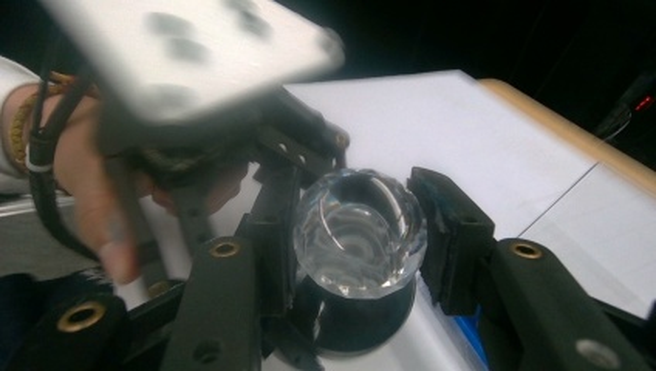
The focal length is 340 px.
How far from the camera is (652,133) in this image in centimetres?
151.3

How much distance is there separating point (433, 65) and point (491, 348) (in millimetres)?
1418

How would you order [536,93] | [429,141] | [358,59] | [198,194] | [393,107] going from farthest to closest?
[536,93]
[358,59]
[393,107]
[429,141]
[198,194]

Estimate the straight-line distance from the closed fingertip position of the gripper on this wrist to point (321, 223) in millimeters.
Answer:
28

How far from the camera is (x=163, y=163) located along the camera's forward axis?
0.384 feet

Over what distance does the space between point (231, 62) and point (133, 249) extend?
76mm

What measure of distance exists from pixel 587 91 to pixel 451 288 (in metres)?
1.60

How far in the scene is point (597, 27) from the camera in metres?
1.12

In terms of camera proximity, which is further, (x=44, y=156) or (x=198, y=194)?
(x=44, y=156)

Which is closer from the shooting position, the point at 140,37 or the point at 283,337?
the point at 140,37

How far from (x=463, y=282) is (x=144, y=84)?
0.275ft

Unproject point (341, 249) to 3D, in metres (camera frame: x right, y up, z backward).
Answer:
(0.003, -0.016, -0.085)

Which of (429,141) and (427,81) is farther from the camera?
(427,81)

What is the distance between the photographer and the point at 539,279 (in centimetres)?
6.1

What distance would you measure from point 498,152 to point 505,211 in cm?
10.4

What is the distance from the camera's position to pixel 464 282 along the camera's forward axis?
7.9 centimetres

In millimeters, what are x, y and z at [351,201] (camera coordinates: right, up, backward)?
(7, -4, -90)

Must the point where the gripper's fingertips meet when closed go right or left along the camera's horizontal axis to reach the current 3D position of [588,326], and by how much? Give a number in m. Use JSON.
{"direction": "right", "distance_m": 0.031}

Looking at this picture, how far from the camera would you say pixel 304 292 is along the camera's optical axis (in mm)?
97

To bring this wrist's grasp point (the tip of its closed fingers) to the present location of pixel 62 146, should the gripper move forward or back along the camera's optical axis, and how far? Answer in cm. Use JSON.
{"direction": "forward", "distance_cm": 4.1}

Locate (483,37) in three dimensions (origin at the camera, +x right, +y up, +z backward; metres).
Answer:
(0.595, 0.562, -1.274)

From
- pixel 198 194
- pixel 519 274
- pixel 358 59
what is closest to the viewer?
pixel 519 274

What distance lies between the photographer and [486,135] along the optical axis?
1.349ft

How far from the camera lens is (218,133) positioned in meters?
0.13

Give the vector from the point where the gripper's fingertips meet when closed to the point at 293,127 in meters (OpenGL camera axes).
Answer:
(-0.024, 0.032, -0.037)

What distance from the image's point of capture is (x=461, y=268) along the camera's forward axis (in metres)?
0.08

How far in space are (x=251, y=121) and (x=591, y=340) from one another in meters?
0.12
